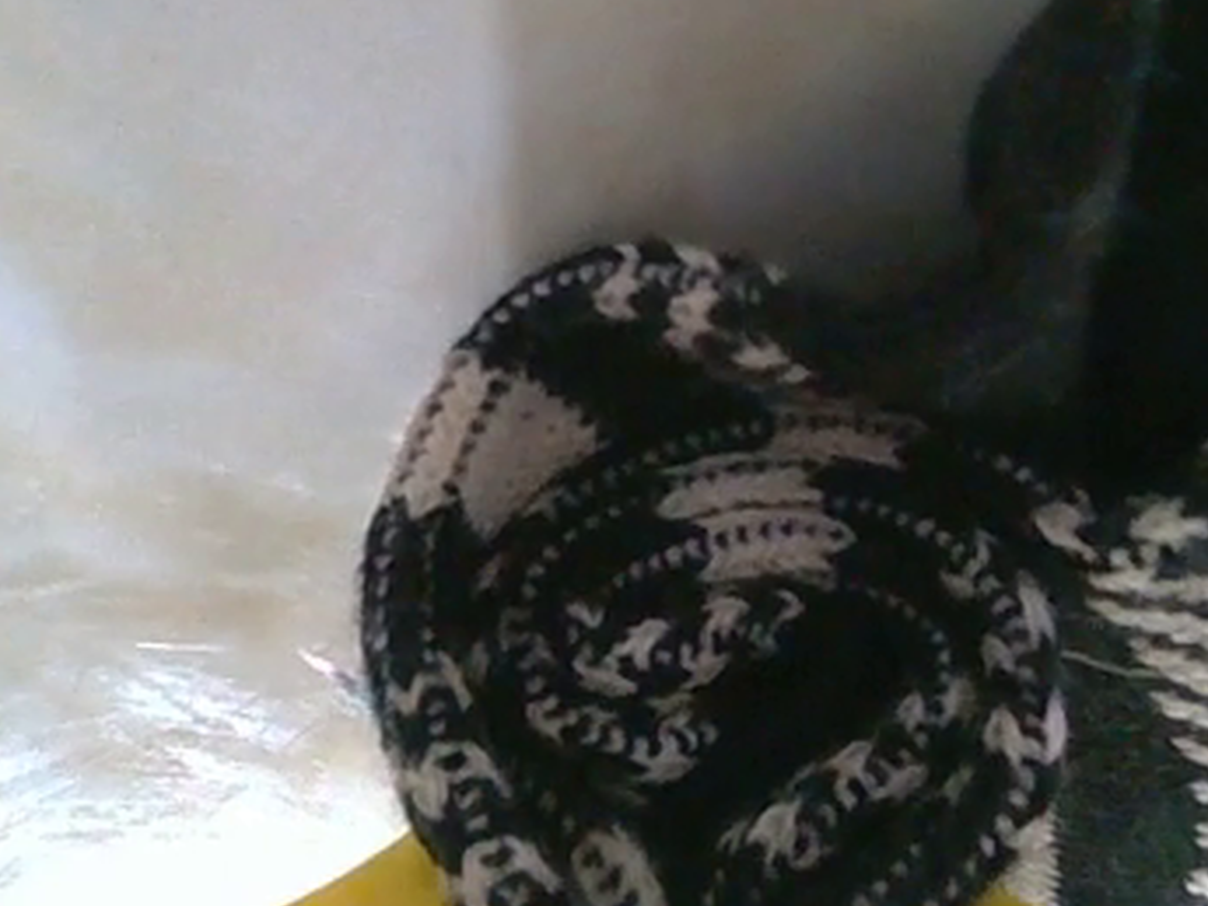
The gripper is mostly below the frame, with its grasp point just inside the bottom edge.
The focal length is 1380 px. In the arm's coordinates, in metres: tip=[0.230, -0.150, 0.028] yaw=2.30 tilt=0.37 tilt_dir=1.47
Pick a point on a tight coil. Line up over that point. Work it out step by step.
Tight coil: pixel (702, 746)
Spot straight below the gripper: (611, 679)
Offset right in the picture ≈ 0.001 m
Offset up in the picture ≈ 0.021 m (measured in the arm's xy plane; from this camera angle, the point appears below the landing spot)
Picture right, in the arm's axes = (cos(yaw), sin(yaw)) = (cos(2.30), sin(2.30)) = (-0.666, 0.746)
Picture up, in the arm's axes = (-sin(yaw), cos(yaw)) = (-0.746, -0.666)
Move = offset right × picture right + offset up × picture up = 0.001 × (-0.666, 0.746) + 0.021 × (-0.746, -0.666) = (-0.016, -0.013) m
Goal = tip + move = (0.230, -0.150) + (-0.016, -0.013) = (0.214, -0.163) m
Distance to move = √((-0.016)² + (-0.013)²) = 0.021 m
Lined up before moving (within 0.02 m)? 0.021 ≥ 0.02, so no
